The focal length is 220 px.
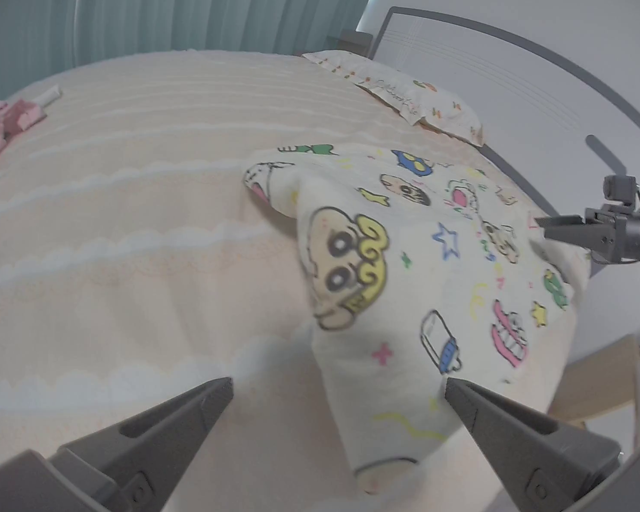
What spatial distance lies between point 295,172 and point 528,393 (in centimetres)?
21.8

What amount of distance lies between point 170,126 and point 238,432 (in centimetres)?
27.0

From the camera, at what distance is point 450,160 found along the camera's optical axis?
37.9cm

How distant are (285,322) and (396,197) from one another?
0.096 meters

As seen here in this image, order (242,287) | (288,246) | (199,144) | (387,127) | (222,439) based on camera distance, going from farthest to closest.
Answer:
1. (387,127)
2. (199,144)
3. (288,246)
4. (242,287)
5. (222,439)

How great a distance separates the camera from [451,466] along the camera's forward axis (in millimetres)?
70

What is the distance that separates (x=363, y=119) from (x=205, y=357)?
1.357 ft

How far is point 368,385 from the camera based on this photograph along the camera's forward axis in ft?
0.243

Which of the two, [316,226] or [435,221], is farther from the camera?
[435,221]

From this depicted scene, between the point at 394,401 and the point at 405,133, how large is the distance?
17.75 inches

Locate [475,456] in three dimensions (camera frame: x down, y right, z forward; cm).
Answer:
(10.6, 8.2, 7.4)

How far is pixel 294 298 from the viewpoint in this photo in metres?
0.113

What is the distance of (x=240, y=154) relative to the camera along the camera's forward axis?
7.32 inches

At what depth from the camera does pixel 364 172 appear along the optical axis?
16.0cm

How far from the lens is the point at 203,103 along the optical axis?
0.830ft

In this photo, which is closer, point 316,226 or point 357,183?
point 316,226

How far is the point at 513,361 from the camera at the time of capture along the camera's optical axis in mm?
96

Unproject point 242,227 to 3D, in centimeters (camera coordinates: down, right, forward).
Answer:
(-1.8, -4.7, 13.4)

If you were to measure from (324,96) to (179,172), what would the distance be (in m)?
0.388

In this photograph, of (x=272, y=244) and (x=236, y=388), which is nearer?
(x=236, y=388)

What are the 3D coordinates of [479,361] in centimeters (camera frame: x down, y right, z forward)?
(5.4, 8.3, 9.2)

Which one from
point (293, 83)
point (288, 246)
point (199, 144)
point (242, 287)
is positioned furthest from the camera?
point (293, 83)

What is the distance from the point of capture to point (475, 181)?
22.6 centimetres
